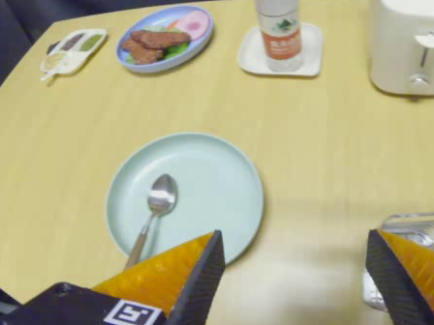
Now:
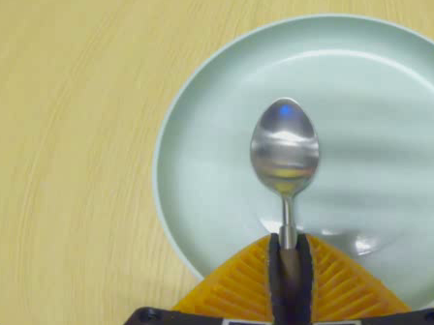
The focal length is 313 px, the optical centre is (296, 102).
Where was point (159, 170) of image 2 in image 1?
[109, 205]
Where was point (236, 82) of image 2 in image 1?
[144, 168]
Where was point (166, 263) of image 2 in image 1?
[113, 247]
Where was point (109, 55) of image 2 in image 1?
[93, 147]
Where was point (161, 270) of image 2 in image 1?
[110, 250]
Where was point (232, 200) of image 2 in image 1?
[138, 220]
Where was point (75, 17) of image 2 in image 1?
[73, 118]
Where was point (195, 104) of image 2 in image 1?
[125, 178]
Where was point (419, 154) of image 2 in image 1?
[222, 206]
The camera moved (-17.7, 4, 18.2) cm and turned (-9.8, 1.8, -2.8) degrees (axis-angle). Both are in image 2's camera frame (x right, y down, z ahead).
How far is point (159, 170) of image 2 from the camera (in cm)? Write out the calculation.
Same point in image 1: (109, 205)
Lens distortion: too large to triangulate
Estimated depth ≈ 14.4 cm
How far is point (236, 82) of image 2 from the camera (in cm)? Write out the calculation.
Same point in image 1: (144, 168)
Lens distortion: too large to triangulate
Estimated depth ≈ 19.0 cm
